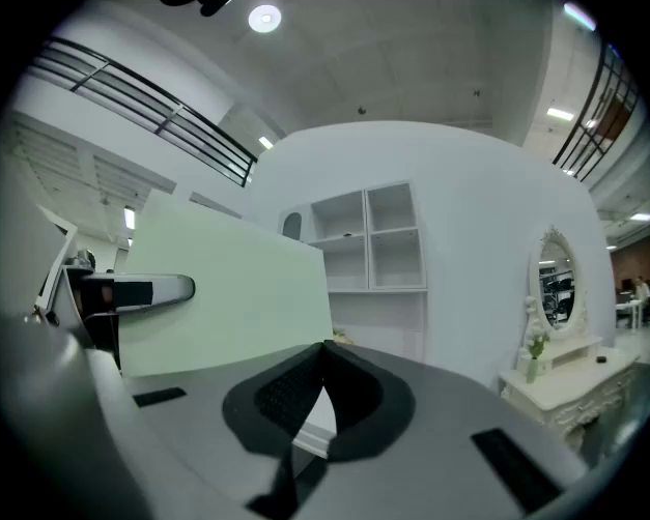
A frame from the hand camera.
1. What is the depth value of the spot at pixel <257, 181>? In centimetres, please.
Roughly 206.4 cm
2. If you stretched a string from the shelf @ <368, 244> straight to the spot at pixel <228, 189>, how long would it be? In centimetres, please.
Roughly 202.4 cm
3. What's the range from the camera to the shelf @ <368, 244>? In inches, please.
Roughly 32.6 in
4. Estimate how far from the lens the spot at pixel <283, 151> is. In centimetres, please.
Roughly 199.6 cm
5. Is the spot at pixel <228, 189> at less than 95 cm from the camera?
No
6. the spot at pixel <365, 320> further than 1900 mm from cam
No
